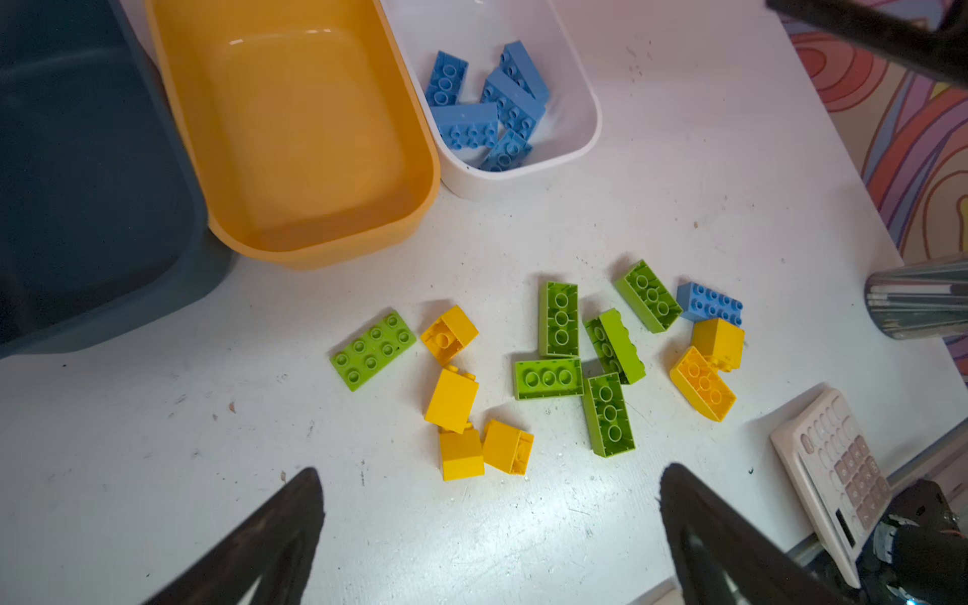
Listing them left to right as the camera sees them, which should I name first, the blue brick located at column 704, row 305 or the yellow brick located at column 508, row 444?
the yellow brick
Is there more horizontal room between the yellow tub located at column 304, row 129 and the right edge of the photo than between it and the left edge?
yes
